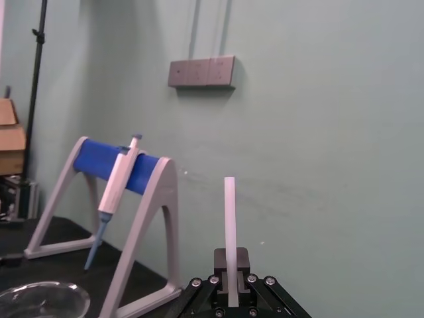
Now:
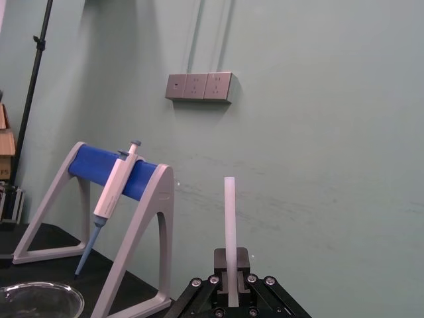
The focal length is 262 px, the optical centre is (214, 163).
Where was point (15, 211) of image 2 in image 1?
[31, 204]
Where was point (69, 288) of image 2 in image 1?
[74, 286]
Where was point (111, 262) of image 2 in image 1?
[119, 254]
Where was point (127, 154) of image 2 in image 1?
[128, 149]
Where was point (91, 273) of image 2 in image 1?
[102, 265]
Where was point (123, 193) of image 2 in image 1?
[127, 187]
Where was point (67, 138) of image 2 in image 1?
[75, 131]
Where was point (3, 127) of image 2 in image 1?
[13, 122]
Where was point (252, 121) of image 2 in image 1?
[257, 106]
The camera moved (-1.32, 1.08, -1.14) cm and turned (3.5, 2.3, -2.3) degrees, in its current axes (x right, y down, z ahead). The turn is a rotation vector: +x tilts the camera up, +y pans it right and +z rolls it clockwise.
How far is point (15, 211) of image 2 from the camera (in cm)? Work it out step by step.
In image 1: (31, 204)
Lens distortion: small
With the camera's turn undone = (31, 204) rotated by (-3.5, -2.3, 2.3) degrees = (11, 214)
Parallax in x = 11 − 15 = -4 px, too small to triangulate
Depth ≈ 145.1 cm
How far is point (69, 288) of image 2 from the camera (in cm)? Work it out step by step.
In image 1: (74, 286)
Lens distortion: small
With the camera's turn undone = (74, 286) rotated by (-3.5, -2.3, 2.3) degrees = (50, 303)
Parallax in x = 50 − 69 = -19 px
Pixels from centre = 50 − 214 = -164 px
Depth = (focal length × move right − pixels from centre × move ahead) ÷ parallax = (262 × (-1.32) − (-164) × (-1.14)) ÷ (-19) = (-345.84 − 186.96) ÷ (-19) = -532.8 ÷ (-19) = 28.0 cm
